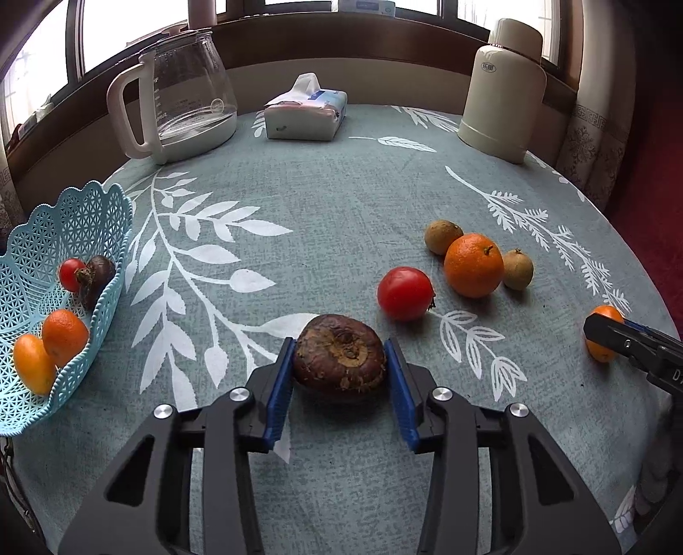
If something moved straight from the lens to each object at the same pace, which trip, to the dark brown fruit at (340, 361) or the tissue pack at (309, 112), would be quicker?
Answer:
The dark brown fruit.
If two balls were rolled at equal speed straight from the camera, one to the dark brown fruit at (340, 361) and one to the tissue pack at (309, 112), which object would be hit first, the tissue pack at (309, 112) or the dark brown fruit at (340, 361)?
Answer:
The dark brown fruit.
Trimming the picture strip by strip from its bottom, does the tissue pack at (309, 112) survive longer than the red tomato at (404, 291)?
Answer:
Yes.
